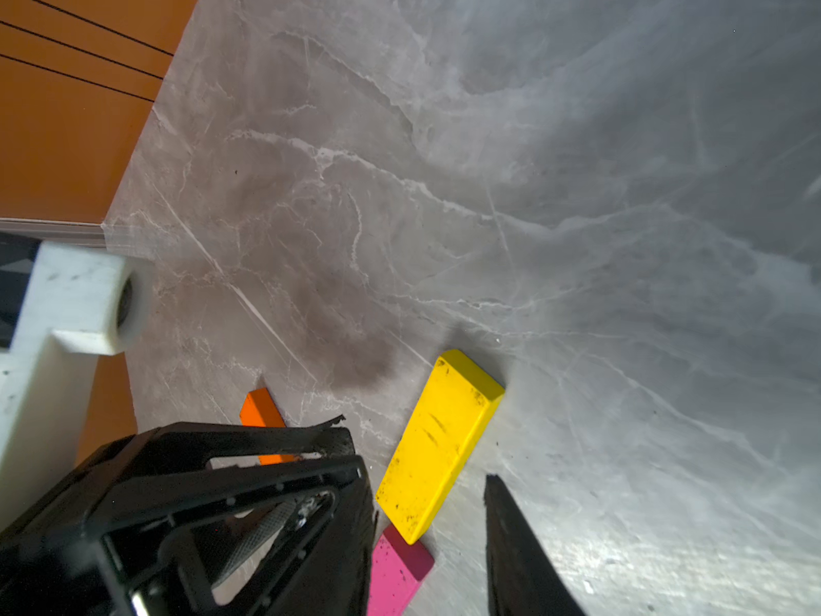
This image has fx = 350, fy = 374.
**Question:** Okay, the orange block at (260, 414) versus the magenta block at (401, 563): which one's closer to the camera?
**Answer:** the magenta block

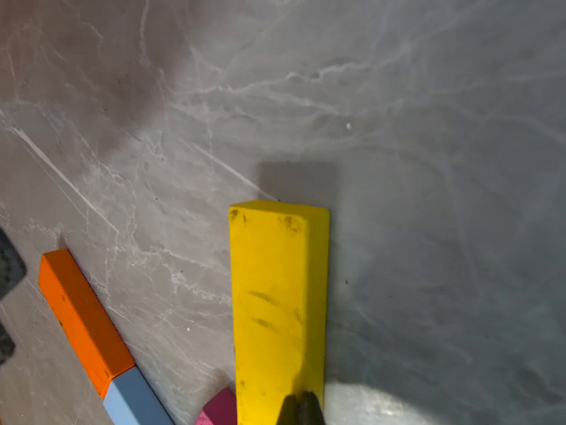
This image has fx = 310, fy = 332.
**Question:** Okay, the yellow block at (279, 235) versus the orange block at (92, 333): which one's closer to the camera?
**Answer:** the yellow block

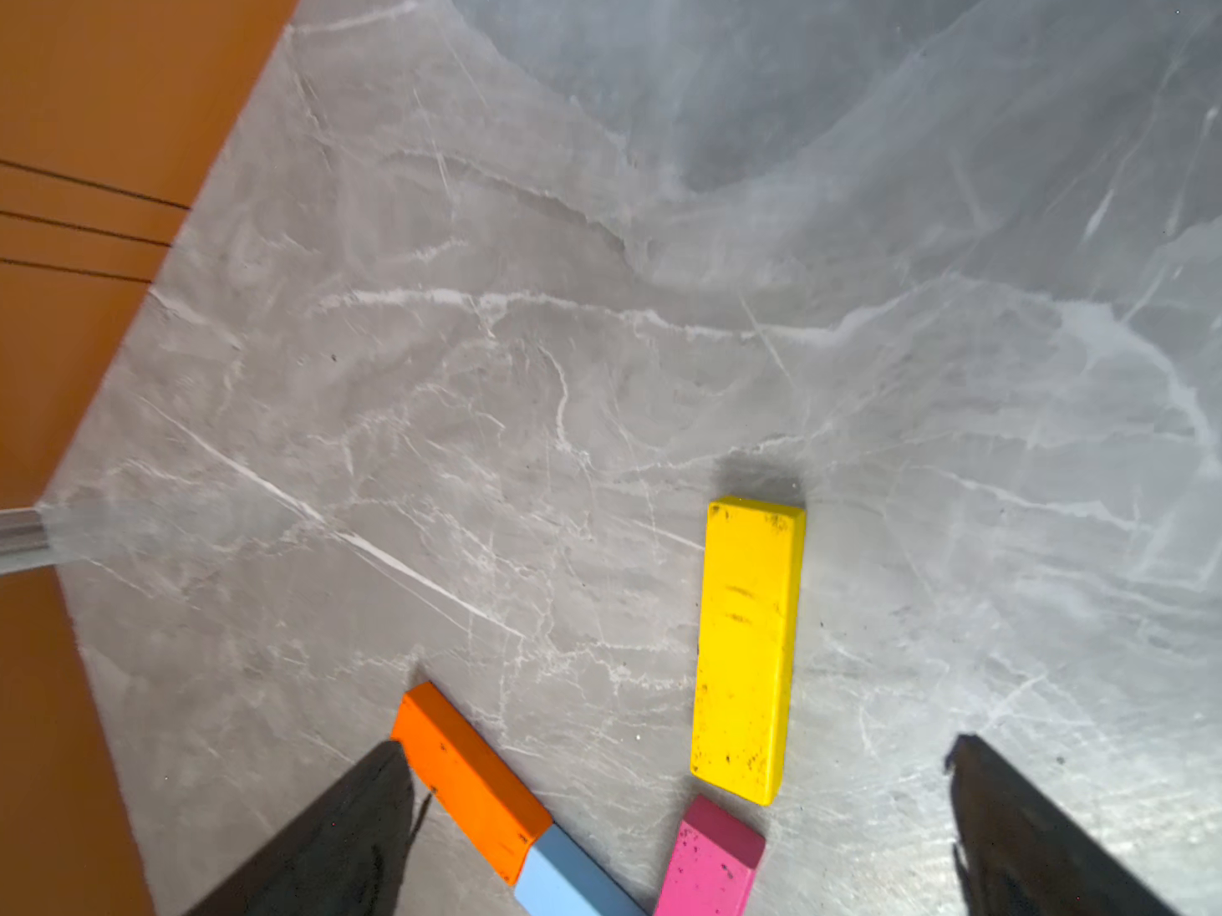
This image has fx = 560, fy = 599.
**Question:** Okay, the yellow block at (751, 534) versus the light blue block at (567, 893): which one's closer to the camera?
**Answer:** the yellow block

